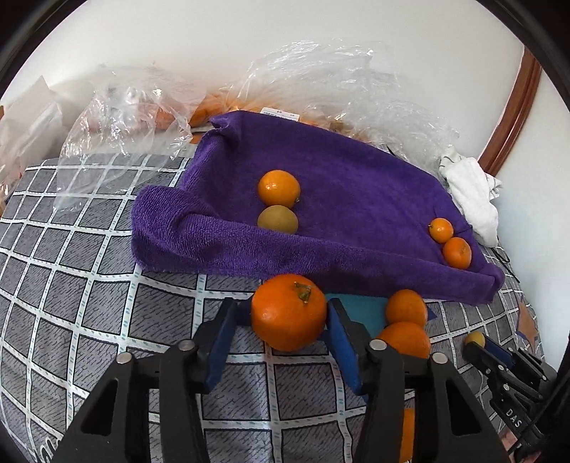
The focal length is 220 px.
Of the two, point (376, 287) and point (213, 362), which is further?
point (376, 287)

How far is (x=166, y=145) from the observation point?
0.589ft

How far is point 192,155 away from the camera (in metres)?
0.211

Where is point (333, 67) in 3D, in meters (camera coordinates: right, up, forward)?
(0.085, 0.297, 0.264)

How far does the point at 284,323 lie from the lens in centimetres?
10.0

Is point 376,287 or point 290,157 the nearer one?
point 376,287

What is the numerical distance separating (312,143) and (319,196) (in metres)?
0.098

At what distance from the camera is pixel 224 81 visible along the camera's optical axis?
0.279 meters

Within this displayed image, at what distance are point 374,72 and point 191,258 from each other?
0.432 meters

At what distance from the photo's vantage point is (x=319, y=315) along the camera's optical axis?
10.5 centimetres

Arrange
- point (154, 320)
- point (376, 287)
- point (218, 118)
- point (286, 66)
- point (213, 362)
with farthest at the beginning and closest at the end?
point (286, 66) > point (218, 118) > point (376, 287) > point (154, 320) > point (213, 362)

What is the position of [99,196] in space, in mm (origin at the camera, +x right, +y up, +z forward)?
(-169, 47, 147)

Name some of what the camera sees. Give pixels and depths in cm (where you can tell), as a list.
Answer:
- purple towel-lined tray (356,185): 24.6 cm
- large orange (289,312): 10.1 cm
- small yellow fruit (476,338)
- greenish-yellow fruit (278,220): 14.5 cm

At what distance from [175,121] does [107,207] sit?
110 mm

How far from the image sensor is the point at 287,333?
3.93 inches

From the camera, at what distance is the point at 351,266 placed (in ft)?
0.438

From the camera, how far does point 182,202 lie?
0.367ft

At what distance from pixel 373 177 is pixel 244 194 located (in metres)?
0.191
